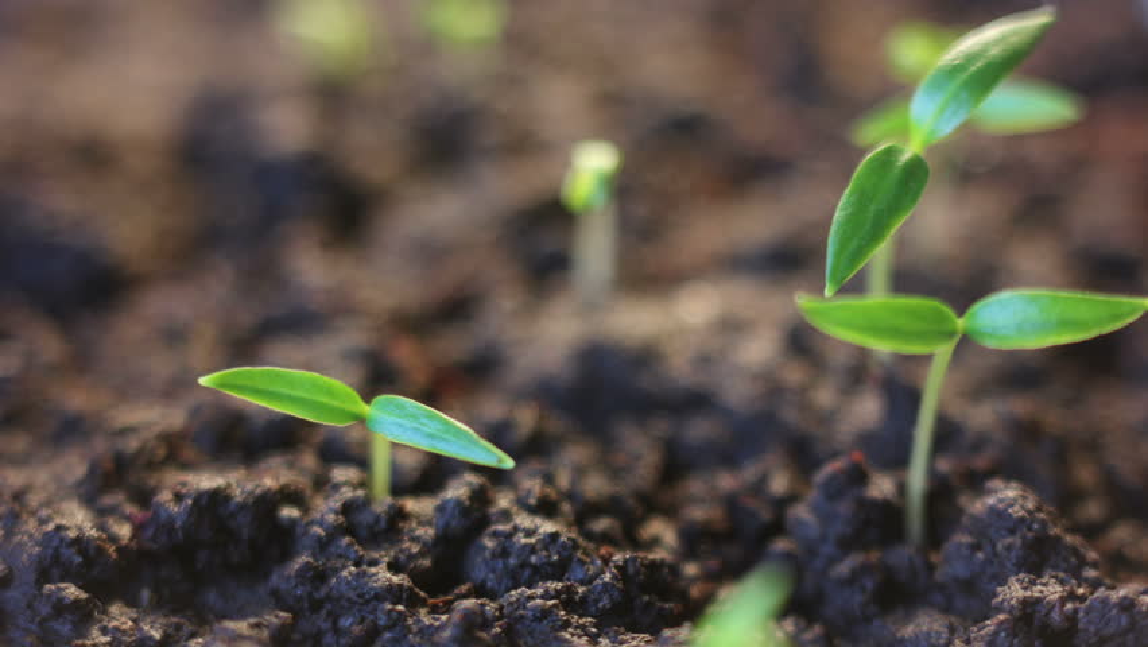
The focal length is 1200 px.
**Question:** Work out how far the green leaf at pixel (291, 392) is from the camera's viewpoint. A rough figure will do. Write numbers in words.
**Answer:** Eleven centimetres.

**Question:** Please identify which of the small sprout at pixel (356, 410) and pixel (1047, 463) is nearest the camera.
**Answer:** The small sprout at pixel (356, 410).

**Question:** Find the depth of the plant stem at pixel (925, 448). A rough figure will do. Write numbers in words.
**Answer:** Twelve centimetres.

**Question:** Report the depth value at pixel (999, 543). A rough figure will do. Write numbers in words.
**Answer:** Twelve centimetres.

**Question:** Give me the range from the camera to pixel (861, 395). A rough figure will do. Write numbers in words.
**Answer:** Fifteen centimetres.

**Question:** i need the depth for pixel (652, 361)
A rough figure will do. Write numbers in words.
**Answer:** Sixteen centimetres.

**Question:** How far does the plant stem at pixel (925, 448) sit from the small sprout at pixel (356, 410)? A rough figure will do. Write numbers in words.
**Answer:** Six centimetres.

